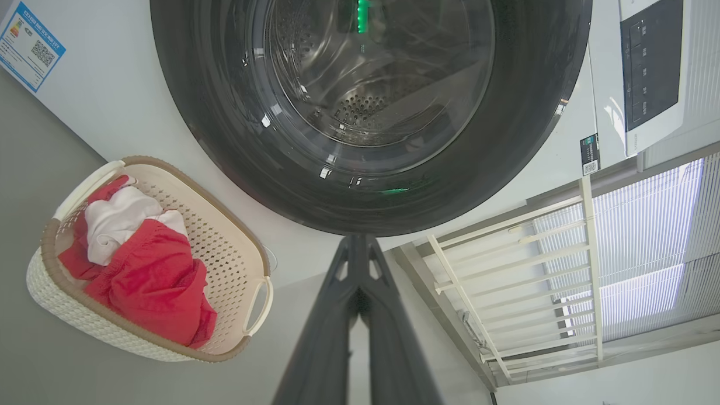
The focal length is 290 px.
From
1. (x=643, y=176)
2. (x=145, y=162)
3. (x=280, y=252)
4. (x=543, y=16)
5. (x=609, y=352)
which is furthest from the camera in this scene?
(x=609, y=352)

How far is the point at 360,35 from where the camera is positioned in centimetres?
37.4

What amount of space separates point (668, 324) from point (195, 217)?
318.3 centimetres

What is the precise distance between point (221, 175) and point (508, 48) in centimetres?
43.5

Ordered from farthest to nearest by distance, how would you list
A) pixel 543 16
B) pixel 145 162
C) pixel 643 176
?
pixel 643 176 → pixel 145 162 → pixel 543 16

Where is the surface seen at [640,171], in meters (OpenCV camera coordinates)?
(1.437, -0.161, 1.414)

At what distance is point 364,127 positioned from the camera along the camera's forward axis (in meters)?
0.434

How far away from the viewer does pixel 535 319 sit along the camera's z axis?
2.167 m

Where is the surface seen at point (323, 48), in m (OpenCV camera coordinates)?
(-0.048, -0.206, 0.392)

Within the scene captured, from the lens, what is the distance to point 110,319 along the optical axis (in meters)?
0.277

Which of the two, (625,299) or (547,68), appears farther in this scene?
(625,299)

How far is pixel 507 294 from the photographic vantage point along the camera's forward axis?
80.47 inches

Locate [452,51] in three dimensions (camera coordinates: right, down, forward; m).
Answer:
(0.113, -0.183, 0.353)

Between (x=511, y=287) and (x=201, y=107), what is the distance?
2.205 meters

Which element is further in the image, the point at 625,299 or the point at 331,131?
the point at 625,299

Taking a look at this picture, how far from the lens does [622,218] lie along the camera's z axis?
1.561 meters

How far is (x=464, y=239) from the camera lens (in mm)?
1845

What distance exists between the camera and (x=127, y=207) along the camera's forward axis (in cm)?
37.5

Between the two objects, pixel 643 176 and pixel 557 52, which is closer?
pixel 557 52

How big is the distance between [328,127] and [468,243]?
1.688 metres

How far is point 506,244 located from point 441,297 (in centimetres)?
58.9

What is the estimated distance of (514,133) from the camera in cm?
35.8

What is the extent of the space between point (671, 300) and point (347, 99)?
2.778 m
